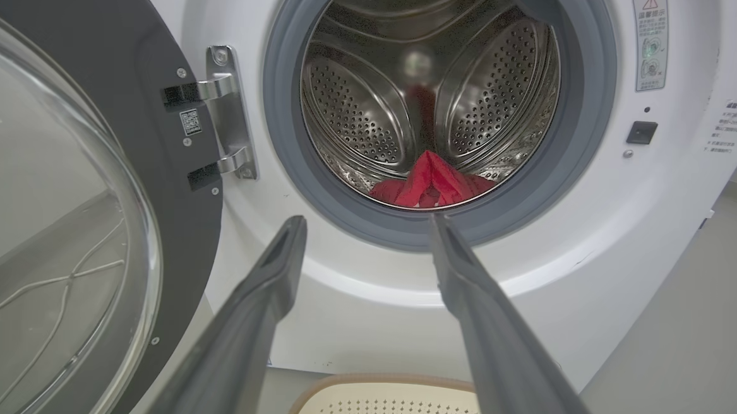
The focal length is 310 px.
Straight-line distance, the washing machine located at (667,239) to the cream basket located at (383,413): 16.8 inches.
Straight-line distance, the steel drum located at (357,106) to the spot at (159,288): 22.8 inches.
Straight-line distance, the spot at (41,317) to the spot at (313,264): 10.4 inches.
